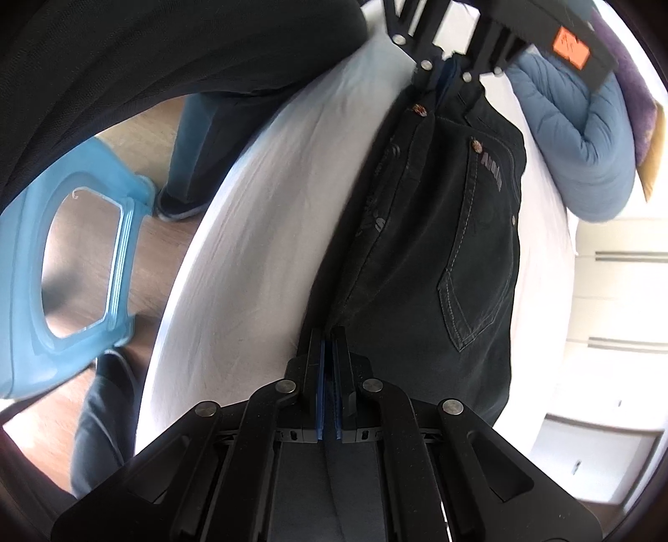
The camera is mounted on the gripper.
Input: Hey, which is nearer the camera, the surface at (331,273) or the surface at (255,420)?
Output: surface at (255,420)
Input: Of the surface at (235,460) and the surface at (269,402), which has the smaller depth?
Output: surface at (235,460)
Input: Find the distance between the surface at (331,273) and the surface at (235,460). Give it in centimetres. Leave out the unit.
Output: 10.9
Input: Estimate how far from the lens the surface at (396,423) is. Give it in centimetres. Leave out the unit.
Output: 6.0
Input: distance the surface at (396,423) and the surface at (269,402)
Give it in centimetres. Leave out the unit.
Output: 3.8
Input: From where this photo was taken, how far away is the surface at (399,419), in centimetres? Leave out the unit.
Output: 6.2
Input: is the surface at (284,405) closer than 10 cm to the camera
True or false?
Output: true
